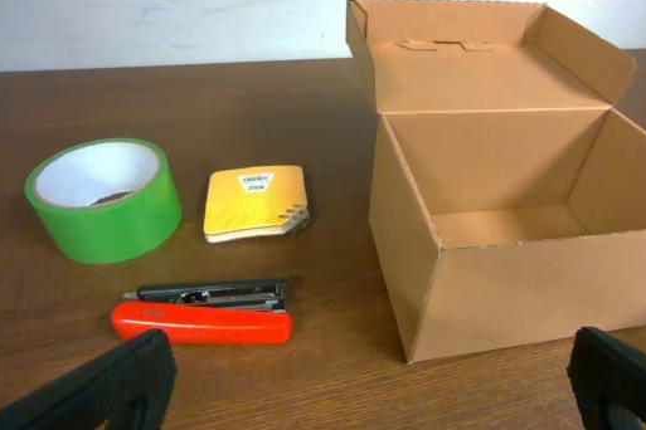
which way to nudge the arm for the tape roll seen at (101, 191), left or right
Left
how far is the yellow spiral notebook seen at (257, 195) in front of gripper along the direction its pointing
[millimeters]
232 mm
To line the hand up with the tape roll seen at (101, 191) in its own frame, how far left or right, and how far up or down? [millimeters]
Left 228 mm; down 66 mm
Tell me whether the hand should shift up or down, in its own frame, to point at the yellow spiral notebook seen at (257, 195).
Down
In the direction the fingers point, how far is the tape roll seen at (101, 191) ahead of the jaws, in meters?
0.235 m
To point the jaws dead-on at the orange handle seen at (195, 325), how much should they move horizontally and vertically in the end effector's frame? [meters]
Left 0.105 m; down 0.096 m
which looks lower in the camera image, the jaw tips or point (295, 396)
Point (295, 396)
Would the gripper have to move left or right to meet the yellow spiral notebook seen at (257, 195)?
Left
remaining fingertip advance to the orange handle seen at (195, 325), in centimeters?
11.1 cm
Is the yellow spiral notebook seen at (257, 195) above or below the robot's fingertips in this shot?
Above
